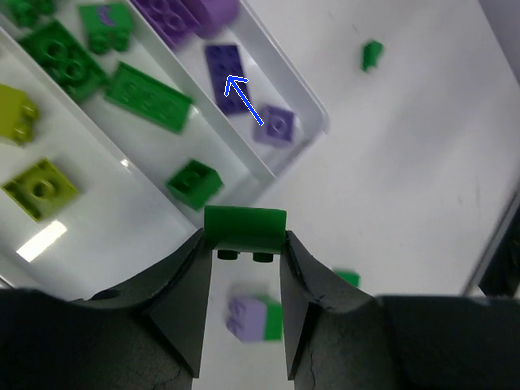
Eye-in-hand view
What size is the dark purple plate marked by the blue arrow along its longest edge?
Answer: The estimated length of the dark purple plate marked by the blue arrow is 6.2cm.
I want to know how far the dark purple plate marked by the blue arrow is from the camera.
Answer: The camera is separated from the dark purple plate marked by the blue arrow by 28.5cm.
